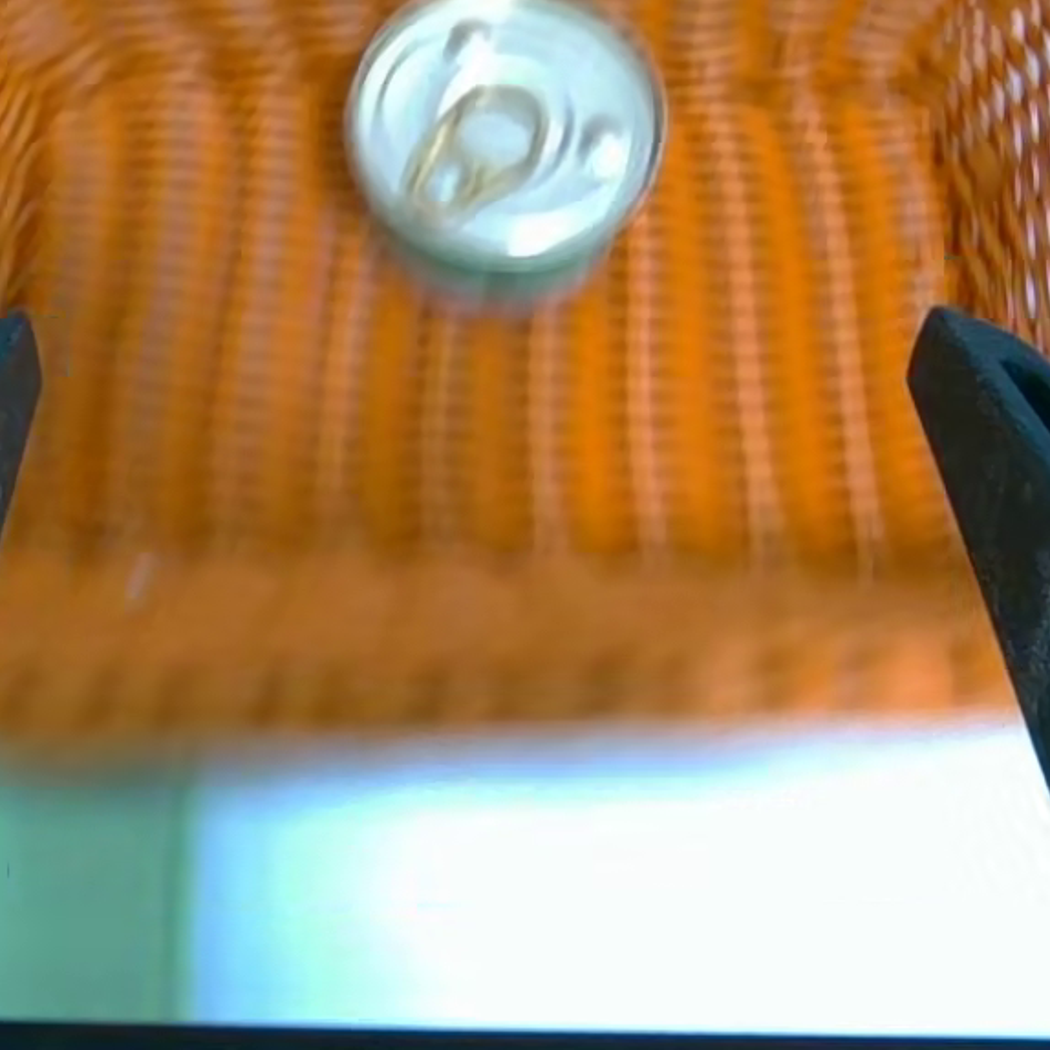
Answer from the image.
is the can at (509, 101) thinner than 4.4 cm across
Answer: nope
